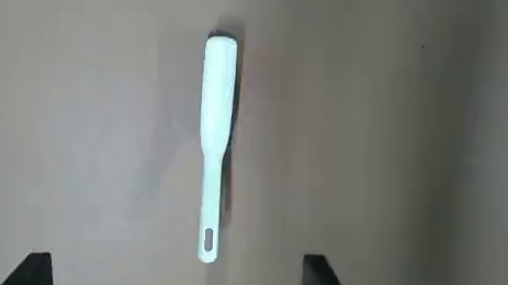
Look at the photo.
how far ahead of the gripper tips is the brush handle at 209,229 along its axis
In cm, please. 36.3
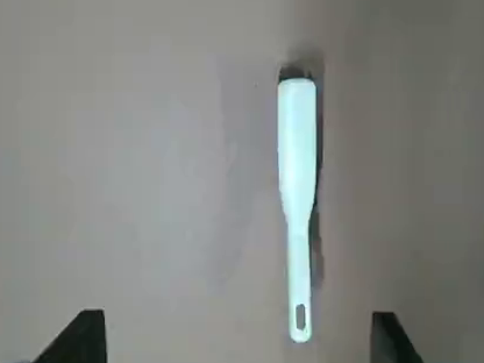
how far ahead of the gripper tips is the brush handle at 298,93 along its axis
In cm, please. 30.0
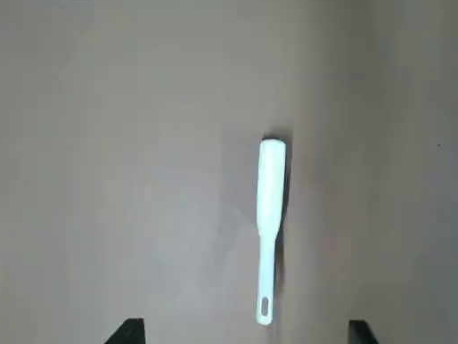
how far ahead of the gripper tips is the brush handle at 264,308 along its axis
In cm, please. 35.3
